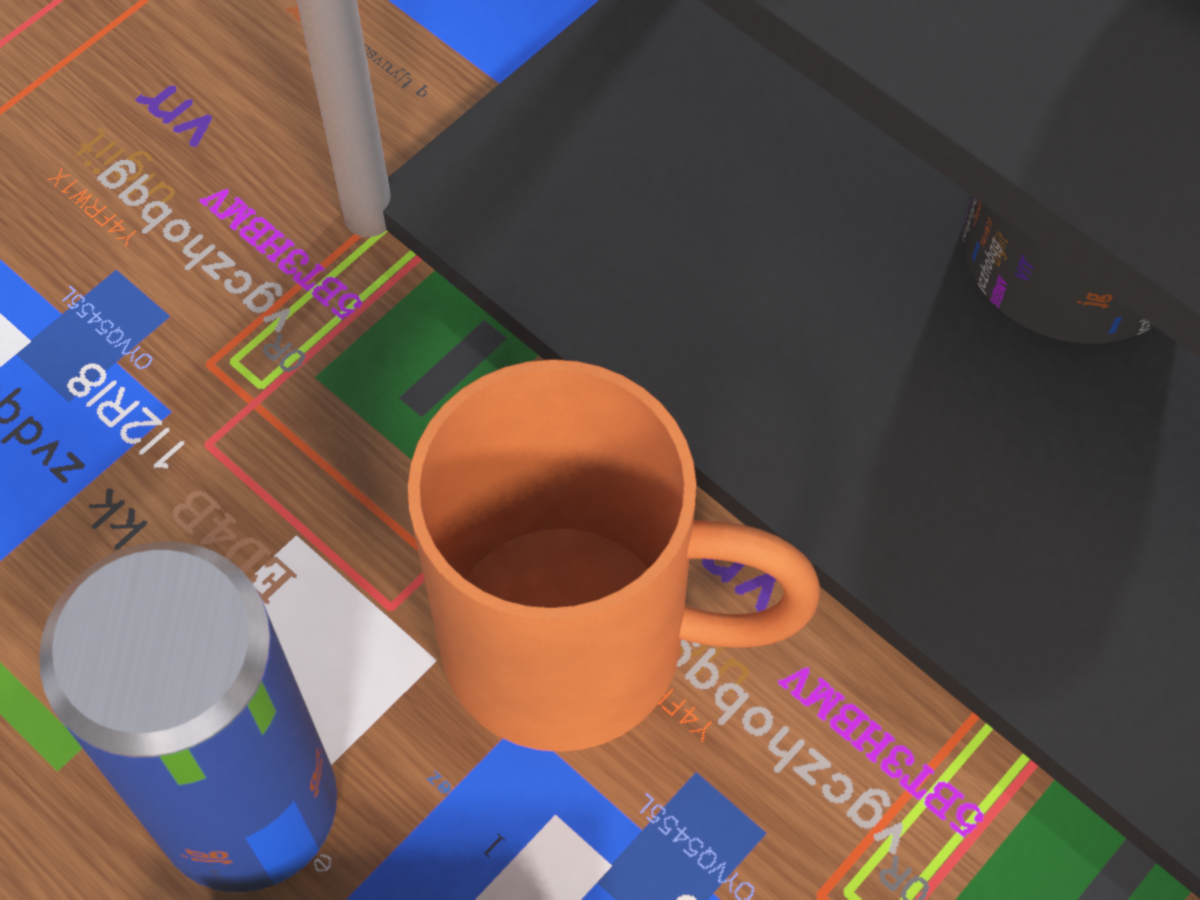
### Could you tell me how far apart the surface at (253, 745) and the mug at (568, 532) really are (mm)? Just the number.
163

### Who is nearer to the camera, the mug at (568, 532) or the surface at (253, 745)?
surface at (253, 745)

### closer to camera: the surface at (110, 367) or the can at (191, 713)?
can at (191, 713)

